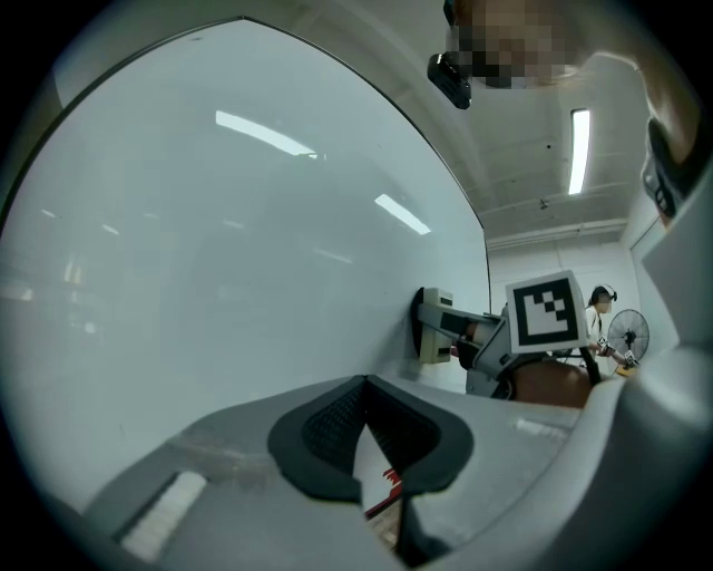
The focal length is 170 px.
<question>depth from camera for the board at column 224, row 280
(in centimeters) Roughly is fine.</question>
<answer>~11 cm</answer>
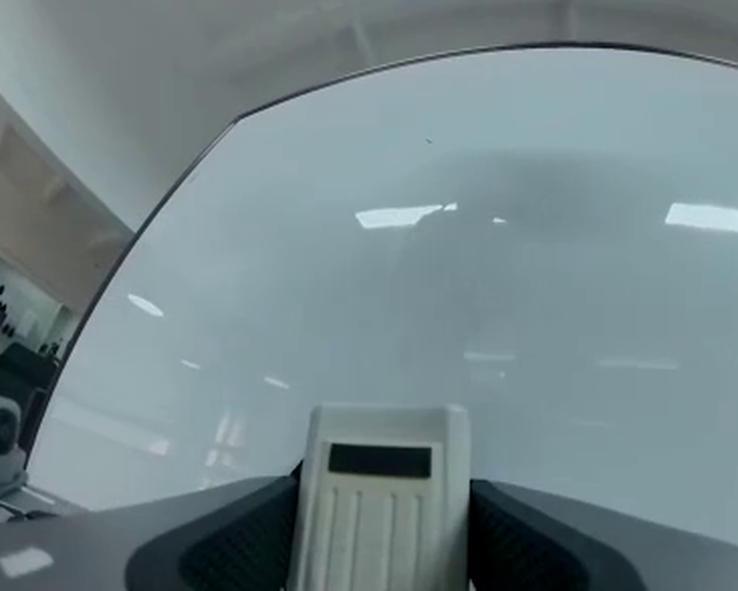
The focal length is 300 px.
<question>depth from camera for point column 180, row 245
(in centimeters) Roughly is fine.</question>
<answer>~34 cm</answer>
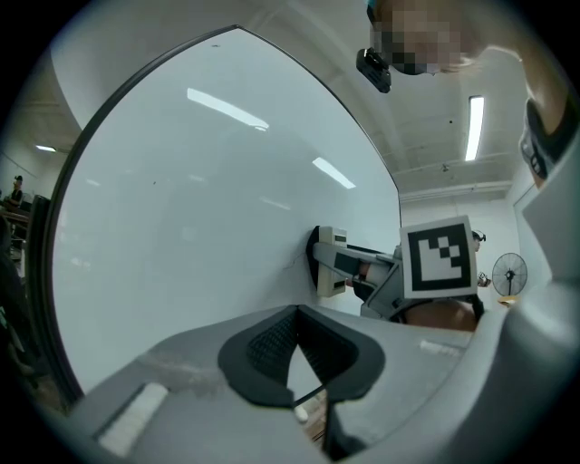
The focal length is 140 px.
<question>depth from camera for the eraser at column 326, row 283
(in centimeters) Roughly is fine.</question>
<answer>~20 cm</answer>
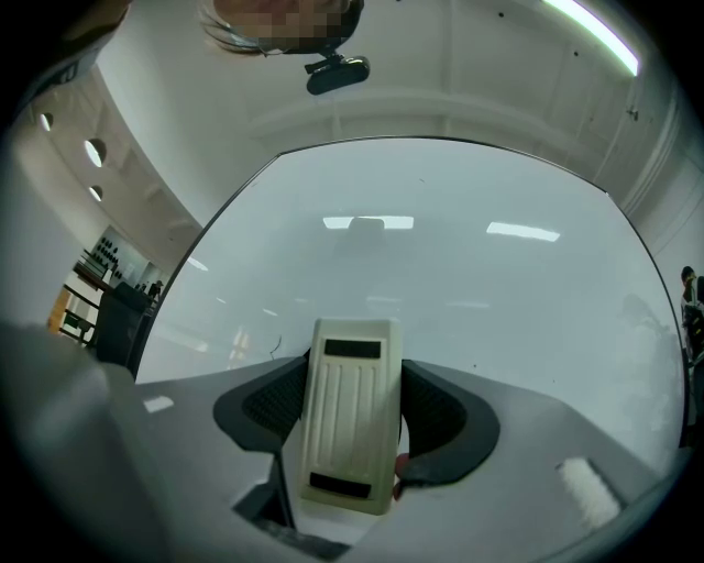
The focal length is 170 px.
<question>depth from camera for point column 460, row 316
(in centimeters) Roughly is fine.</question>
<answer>~13 cm</answer>
